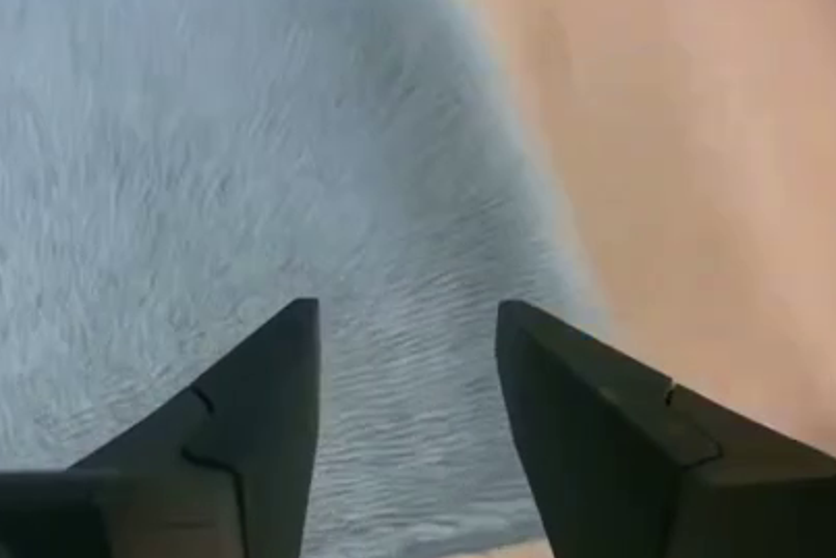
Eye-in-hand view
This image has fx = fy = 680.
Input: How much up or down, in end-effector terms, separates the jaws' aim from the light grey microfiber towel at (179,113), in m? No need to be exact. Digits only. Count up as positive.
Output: 0.02
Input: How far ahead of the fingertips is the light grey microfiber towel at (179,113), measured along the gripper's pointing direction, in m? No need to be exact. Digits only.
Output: 0.06
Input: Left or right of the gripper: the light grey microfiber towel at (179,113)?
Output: left
